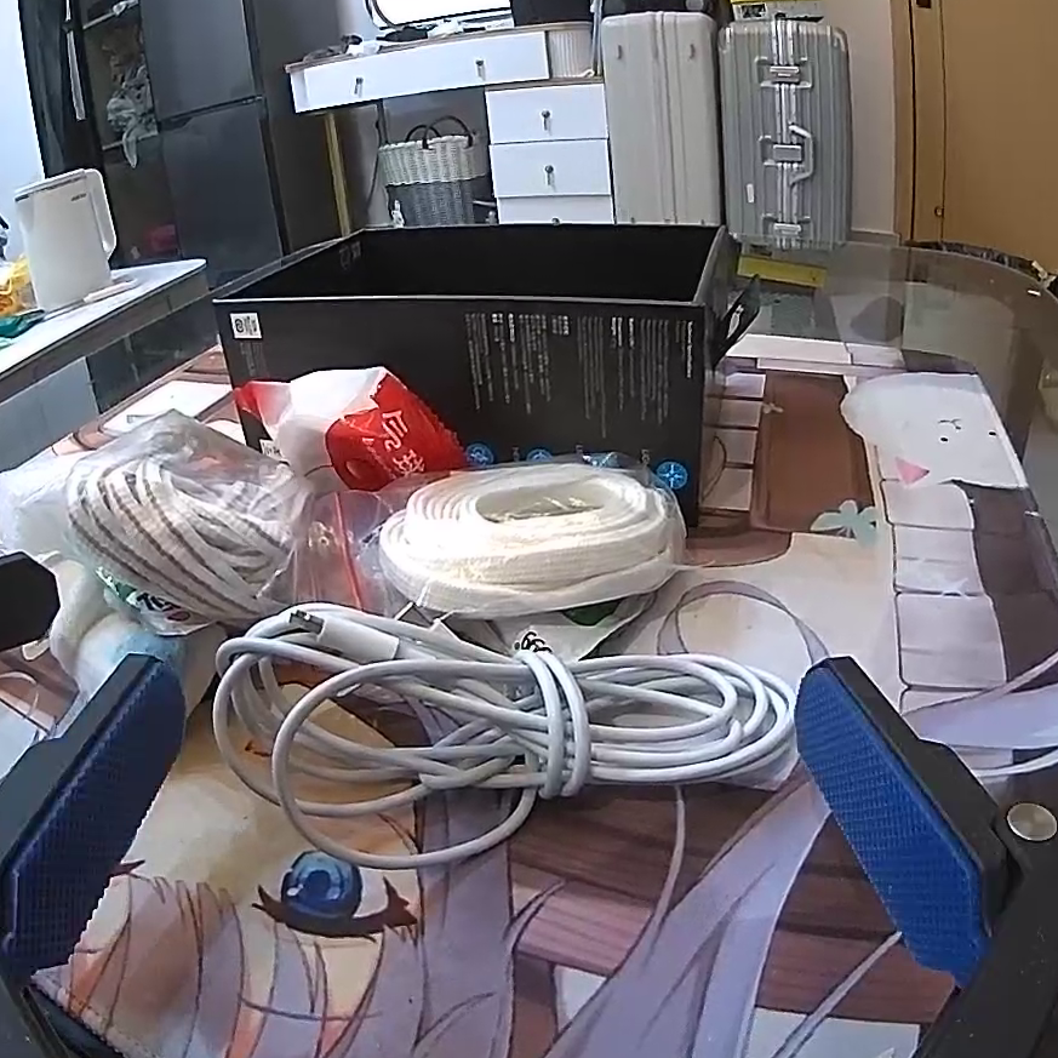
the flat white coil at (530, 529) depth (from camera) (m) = 0.186
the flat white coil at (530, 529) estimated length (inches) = 3.2
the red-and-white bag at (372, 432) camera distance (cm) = 21.6
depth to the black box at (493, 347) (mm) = 228
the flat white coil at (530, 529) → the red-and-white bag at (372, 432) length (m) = 0.059
